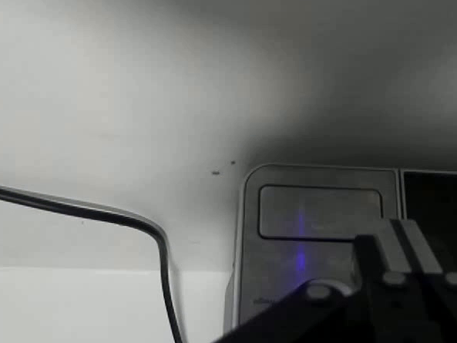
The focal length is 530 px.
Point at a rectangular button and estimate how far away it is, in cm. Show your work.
Location: (314, 214)
Edges: (259, 211), (381, 215)
Apparent size = √((381 - 259)² + (215 - 211)²) = 122 px
True size ≈ 6.0 cm
Distance = focal length · true size / apparent size = 530 · 6.0 / 122 = 26.1 cm
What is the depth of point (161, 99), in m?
0.234
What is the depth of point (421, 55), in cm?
20.4
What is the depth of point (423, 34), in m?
0.192
